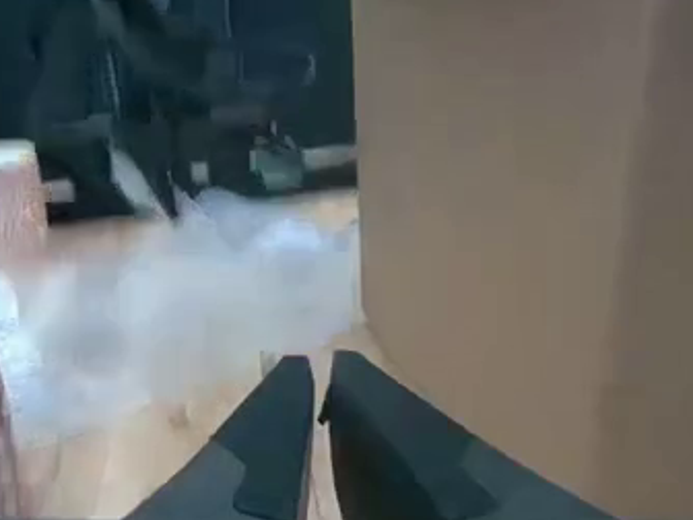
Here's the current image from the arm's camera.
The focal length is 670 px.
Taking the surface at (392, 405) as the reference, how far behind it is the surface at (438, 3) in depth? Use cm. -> The extra depth of the surface at (438, 3) over the surface at (392, 405) is 19.4 cm.
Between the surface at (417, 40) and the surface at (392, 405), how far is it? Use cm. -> The straight-line distance between the surface at (392, 405) and the surface at (417, 40) is 25.2 cm.
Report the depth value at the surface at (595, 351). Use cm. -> Seen from the camera, the surface at (595, 351) lies at a depth of 21.2 cm.
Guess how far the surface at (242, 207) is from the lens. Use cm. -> The surface at (242, 207) sits 76.3 cm from the camera.
